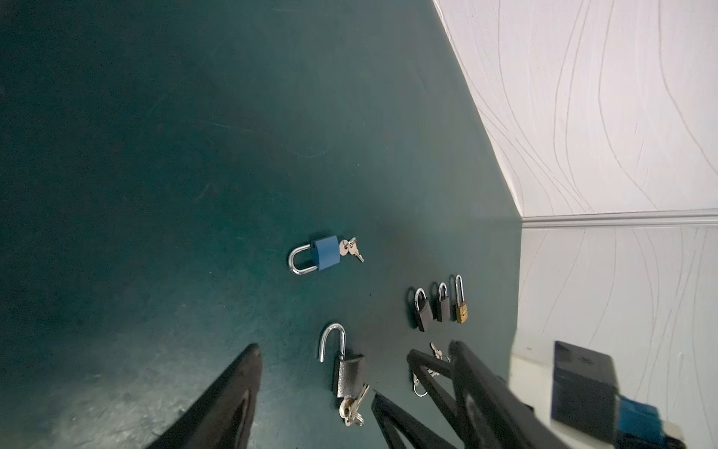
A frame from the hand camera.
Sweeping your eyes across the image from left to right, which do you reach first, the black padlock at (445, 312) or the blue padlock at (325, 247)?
the blue padlock

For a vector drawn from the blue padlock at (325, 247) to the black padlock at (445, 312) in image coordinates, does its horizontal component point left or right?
right

